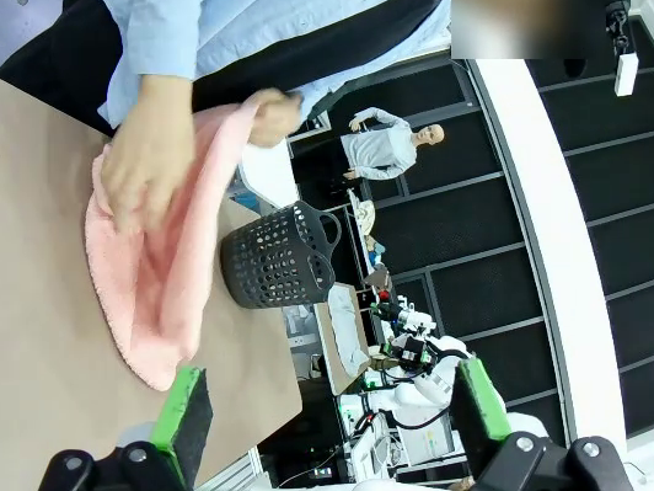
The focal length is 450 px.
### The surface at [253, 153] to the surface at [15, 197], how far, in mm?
1034

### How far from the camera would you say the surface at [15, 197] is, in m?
0.447

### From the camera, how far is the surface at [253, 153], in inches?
56.8

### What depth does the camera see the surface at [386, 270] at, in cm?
475.9

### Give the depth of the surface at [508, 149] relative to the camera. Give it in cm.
455.4

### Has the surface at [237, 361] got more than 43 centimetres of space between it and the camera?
Yes.

